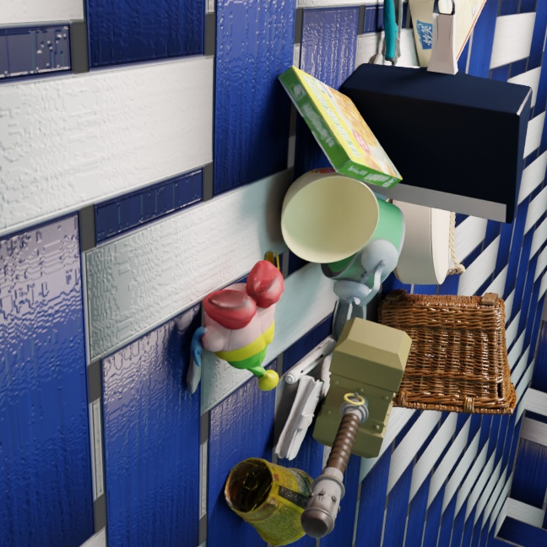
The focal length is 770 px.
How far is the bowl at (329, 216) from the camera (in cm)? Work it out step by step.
Edges: (280, 216), (378, 216)
True size parallel to the image plane: about 11.9 cm
Size in pixels = 378 - 280 = 98 px
Depth = focal length * true size / size in pixels = 770 * 11.9 / 98 = 93.5 cm
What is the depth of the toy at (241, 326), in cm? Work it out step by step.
Edges: (261, 259), (261, 390)
True size parallel to the image plane: about 14.0 cm
Size in pixels = 390 - 259 = 131 px
Depth = focal length * true size / size in pixels = 770 * 14.0 / 131 = 82.3 cm
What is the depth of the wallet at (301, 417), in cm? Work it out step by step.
Edges: (312, 376), (283, 459)
True size parallel to the image plane: about 12.1 cm
Size in pixels = sqrt((312 - 283)^2 + (459 - 376)^2) = 88 px
Depth = focal length * true size / size in pixels = 770 * 12.1 / 88 = 105.9 cm
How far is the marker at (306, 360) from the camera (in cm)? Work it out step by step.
Edges: (284, 381), (335, 341)
True size parallel to the image plane: about 9.2 cm
Size in pixels = sqrt((335 - 284)^2 + (381 - 341)^2) = 65 px
Depth = focal length * true size / size in pixels = 770 * 9.2 / 65 = 109.0 cm
